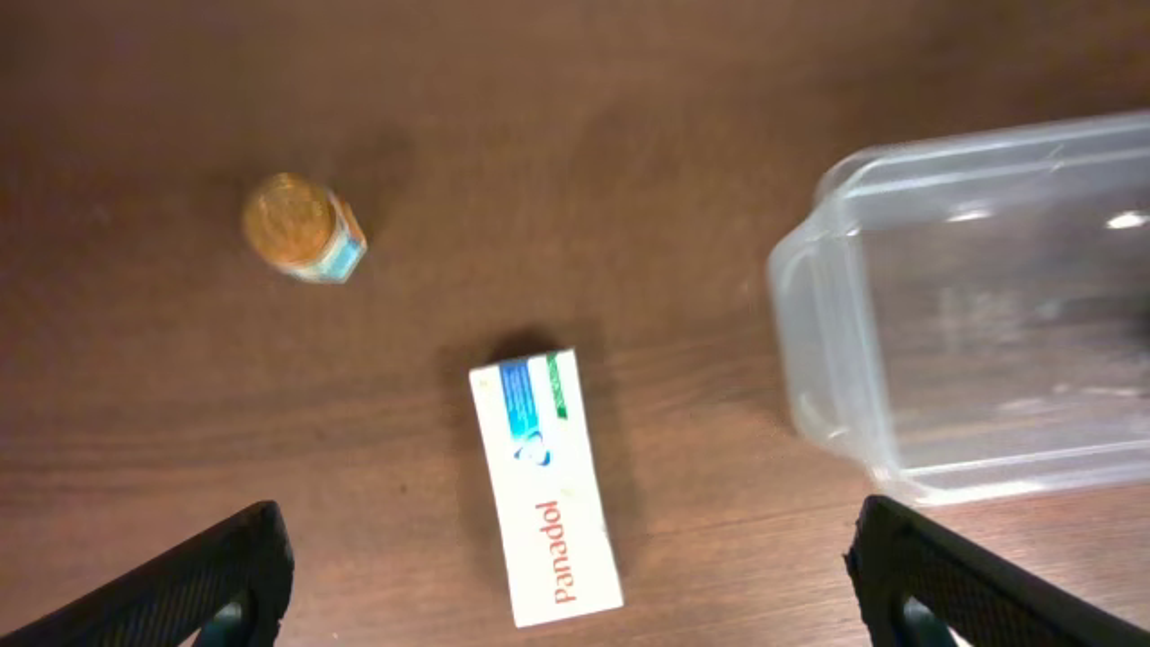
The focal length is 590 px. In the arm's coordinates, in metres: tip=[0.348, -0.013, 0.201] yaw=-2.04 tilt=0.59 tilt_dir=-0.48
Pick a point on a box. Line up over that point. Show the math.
Box: pixel (545, 486)
Going straight down, the gripper lands at: (573, 449)
Error right in the image ≈ -0.013 m
Error up in the image ≈ -0.017 m
Image right, in the arm's axes = (cos(yaw), sin(yaw)) = (cos(-2.04), sin(-2.04)) = (-0.452, -0.892)
Image up, in the arm's axes = (-sin(yaw), cos(yaw)) = (0.892, -0.452)
Move = error right × image right + error up × image up = -0.013 × (-0.452, -0.892) + (-0.017) × (0.892, -0.452) = (-0.009, 0.019) m
Goal = tip + move = (0.348, -0.013) + (-0.009, 0.019) = (0.339, 0.006) m
Length of the move = √((-0.009)² + 0.019²) = 0.021 m
Already lined up (within 0.02 m)? 0.021 ≥ 0.02, so no
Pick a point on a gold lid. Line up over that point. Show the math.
Gold lid: pixel (300, 229)
Going straight down, the gripper lands at: (573, 449)
Error right in the image ≈ -0.121 m
Error up in the image ≈ 0.097 m
Image right, in the arm's axes = (cos(yaw), sin(yaw)) = (cos(-2.04), sin(-2.04)) = (-0.452, -0.892)
Image up, in the arm's axes = (-sin(yaw), cos(yaw)) = (0.892, -0.452)
Move = error right × image right + error up × image up = -0.121 × (-0.452, -0.892) + 0.097 × (0.892, -0.452) = (0.141, 0.064) m
Goal = tip + move = (0.348, -0.013) + (0.141, 0.064) = (0.489, 0.051) m
Length of the move = √(0.141² + 0.064²) = 0.155 m
Already lined up (within 0.02 m)? 0.155 ≥ 0.02, so no
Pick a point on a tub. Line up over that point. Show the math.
Tub: pixel (989, 308)
Going straight down, the gripper lands at: (573, 449)
Error right in the image ≈ 0.225 m
Error up in the image ≈ 0.074 m
Image right, in the arm's axes = (cos(yaw), sin(yaw)) = (cos(-2.04), sin(-2.04)) = (-0.452, -0.892)
Image up, in the arm's axes = (-sin(yaw), cos(yaw)) = (0.892, -0.452)
Move = error right × image right + error up × image up = 0.225 × (-0.452, -0.892) + 0.074 × (0.892, -0.452) = (-0.036, -0.234) m
Goal = tip + move = (0.348, -0.013) + (-0.036, -0.234) = (0.312, -0.247) m
Length of the move = √((-0.036)² + (-0.234)²) = 0.237 m
Already lined up (within 0.02 m)? 0.237 ≥ 0.02, so no
